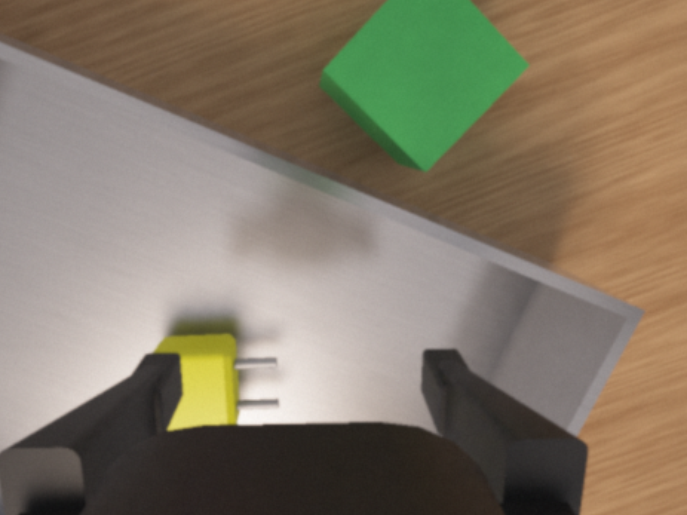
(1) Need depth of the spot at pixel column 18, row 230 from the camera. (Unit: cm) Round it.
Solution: 19 cm
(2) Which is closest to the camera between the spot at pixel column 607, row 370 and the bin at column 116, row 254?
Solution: the spot at pixel column 607, row 370
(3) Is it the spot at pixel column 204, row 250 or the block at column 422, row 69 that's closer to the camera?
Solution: the block at column 422, row 69
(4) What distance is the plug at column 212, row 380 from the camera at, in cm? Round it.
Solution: 20 cm
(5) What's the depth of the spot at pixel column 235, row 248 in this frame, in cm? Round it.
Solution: 20 cm
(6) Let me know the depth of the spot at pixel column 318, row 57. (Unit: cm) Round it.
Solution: 19 cm
